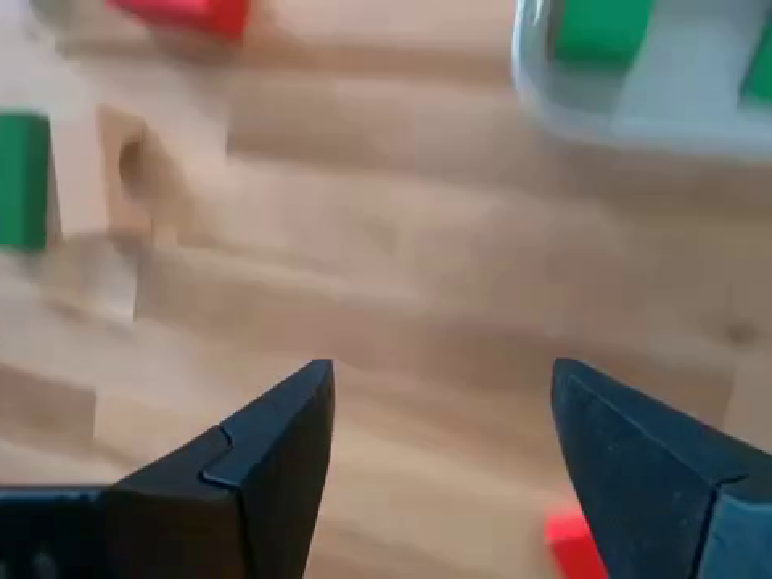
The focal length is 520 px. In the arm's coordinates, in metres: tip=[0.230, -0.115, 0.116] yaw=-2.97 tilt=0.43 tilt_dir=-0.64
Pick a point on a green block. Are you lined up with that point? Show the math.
Green block: pixel (20, 160)
Going straight down, the gripper lands at: (510, 317)
Offset right in the image ≈ -0.259 m
Offset up in the image ≈ 0.079 m
Image right, in the arm's axes = (cos(yaw), sin(yaw)) = (cos(-2.97), sin(-2.97)) = (-0.985, -0.171)
Image up, in the arm's axes = (-sin(yaw), cos(yaw)) = (0.171, -0.985)
Move = offset right × image right + offset up × image up = -0.259 × (-0.985, -0.171) + 0.079 × (0.171, -0.985) = (0.269, -0.034) m
Goal = tip + move = (0.230, -0.115) + (0.269, -0.034) = (0.499, -0.149) m
Length of the move = √(0.269² + (-0.034)²) = 0.271 m
Lined up (within 0.02 m)? 0.271 ≥ 0.02, so no
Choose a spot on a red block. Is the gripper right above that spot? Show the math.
Red block: pixel (570, 536)
Going straight down, the gripper lands at: (510, 317)
Offset right in the image ≈ 0.028 m
Offset up in the image ≈ -0.093 m
Image right, in the arm's axes = (cos(yaw), sin(yaw)) = (cos(-2.97), sin(-2.97)) = (-0.985, -0.171)
Image up, in the arm's axes = (-sin(yaw), cos(yaw)) = (0.171, -0.985)
Move = offset right × image right + offset up × image up = 0.028 × (-0.985, -0.171) + (-0.093) × (0.171, -0.985) = (-0.043, 0.087) m
Goal = tip + move = (0.230, -0.115) + (-0.043, 0.087) = (0.187, -0.028) m
Length of the move = √((-0.043)² + 0.087²) = 0.097 m
Lined up (within 0.02 m)? 0.097 ≥ 0.02, so no
